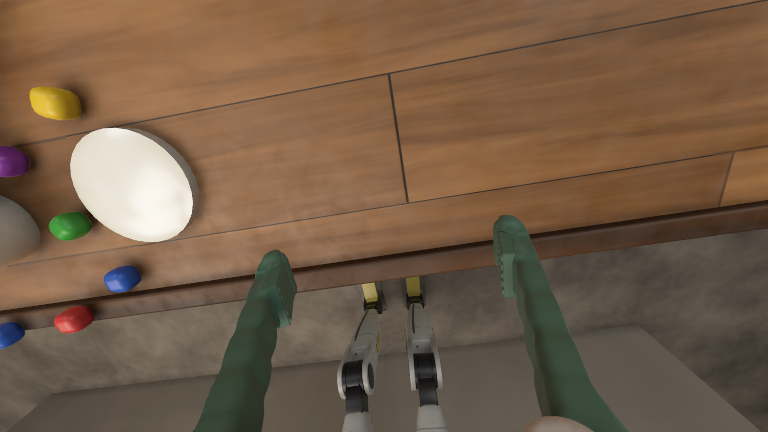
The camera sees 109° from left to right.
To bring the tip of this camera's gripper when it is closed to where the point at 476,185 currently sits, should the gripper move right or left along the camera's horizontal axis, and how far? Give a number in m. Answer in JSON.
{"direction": "right", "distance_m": 0.095}

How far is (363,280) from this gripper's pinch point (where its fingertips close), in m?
0.166

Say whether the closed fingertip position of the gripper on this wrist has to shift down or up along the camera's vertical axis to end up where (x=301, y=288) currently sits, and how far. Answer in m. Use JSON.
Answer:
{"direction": "down", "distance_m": 0.063}

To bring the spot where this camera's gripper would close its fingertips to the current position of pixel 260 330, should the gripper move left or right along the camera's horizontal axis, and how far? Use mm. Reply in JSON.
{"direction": "left", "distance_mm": 56}

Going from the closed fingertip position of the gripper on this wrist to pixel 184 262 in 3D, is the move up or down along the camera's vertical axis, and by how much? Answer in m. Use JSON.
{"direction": "down", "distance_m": 0.032}

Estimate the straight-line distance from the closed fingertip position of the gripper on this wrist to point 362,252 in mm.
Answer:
159

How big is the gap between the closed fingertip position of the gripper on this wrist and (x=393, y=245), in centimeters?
15.1

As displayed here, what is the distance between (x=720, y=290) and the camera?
4.193ft

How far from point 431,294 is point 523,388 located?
52.7 centimetres

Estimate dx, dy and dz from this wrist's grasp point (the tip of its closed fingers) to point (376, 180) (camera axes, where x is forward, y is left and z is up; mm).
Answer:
(123, 12, 63)

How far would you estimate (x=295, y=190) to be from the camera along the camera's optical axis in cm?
30.3

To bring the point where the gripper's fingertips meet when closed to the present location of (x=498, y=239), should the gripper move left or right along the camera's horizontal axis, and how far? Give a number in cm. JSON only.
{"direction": "right", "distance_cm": 5.7}

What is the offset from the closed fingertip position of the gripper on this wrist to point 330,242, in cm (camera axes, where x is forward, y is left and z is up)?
(15.1, 6.7, -0.6)

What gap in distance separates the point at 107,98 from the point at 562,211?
0.482 meters

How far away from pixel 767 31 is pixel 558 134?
184 mm

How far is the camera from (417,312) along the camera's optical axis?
1.071 meters

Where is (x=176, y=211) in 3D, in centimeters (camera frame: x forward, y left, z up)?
(29.7, 22.2, 0.5)

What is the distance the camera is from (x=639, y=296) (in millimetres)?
1297

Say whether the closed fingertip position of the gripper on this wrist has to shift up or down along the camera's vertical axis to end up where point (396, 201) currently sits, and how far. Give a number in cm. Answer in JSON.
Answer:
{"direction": "up", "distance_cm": 4.1}

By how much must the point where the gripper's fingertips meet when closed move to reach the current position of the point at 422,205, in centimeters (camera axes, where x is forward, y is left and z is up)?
(13.2, -3.9, 3.6)
